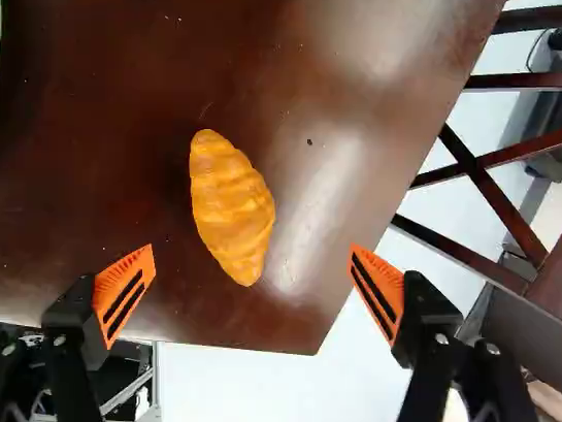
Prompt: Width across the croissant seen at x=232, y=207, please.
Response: 67mm

